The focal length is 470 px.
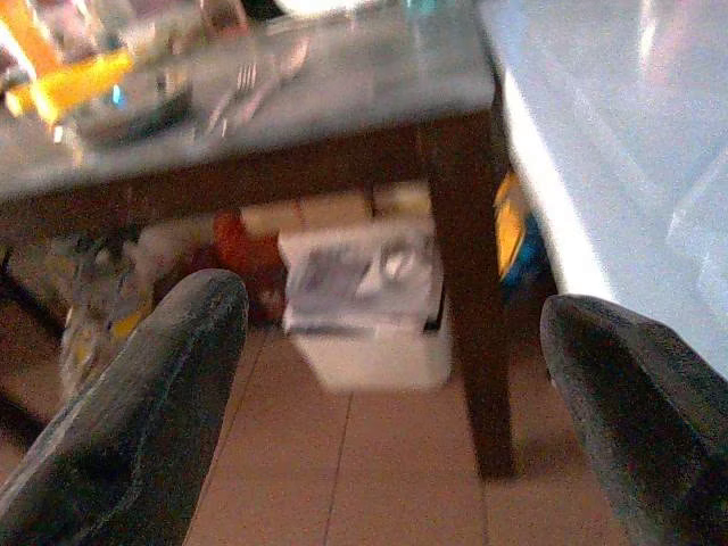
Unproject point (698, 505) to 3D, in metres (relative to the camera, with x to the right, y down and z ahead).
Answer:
(0.044, 0.031, 0.060)

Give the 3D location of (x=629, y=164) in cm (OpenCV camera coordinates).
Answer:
(11.7, -4.7, 20.3)

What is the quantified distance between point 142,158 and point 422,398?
74.1cm

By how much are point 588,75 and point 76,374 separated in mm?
1348

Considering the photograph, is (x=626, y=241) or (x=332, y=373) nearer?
(x=626, y=241)

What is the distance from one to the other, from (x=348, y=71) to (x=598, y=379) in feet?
1.416

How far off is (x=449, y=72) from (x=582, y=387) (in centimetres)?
34.5

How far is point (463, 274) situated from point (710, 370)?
0.432 meters

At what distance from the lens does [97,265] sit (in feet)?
3.874

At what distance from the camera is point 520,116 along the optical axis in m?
0.286

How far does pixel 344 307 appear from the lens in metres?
0.875

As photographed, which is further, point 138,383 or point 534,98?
point 534,98

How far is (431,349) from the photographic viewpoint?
88.4cm

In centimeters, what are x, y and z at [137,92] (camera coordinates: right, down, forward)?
(-26.7, -20.7, 53.2)

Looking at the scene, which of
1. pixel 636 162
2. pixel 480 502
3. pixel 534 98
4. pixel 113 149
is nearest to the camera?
pixel 636 162

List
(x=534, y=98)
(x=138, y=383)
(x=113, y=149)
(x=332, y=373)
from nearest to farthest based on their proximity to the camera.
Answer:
1. (x=138, y=383)
2. (x=534, y=98)
3. (x=113, y=149)
4. (x=332, y=373)

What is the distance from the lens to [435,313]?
827 millimetres

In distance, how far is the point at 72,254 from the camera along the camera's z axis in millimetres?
1194

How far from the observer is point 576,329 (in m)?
0.091

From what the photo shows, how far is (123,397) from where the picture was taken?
0.062 meters

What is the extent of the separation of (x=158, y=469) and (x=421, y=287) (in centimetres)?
80.4

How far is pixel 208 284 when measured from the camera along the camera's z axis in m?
0.089
